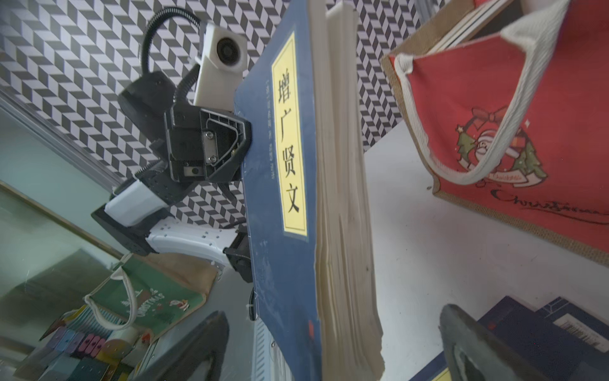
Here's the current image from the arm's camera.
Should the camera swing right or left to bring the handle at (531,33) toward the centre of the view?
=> Right.
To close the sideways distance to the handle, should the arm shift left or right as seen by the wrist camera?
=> Right.
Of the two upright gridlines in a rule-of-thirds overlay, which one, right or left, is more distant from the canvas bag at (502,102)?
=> Left.
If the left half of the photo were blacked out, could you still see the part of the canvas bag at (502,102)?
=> Yes.
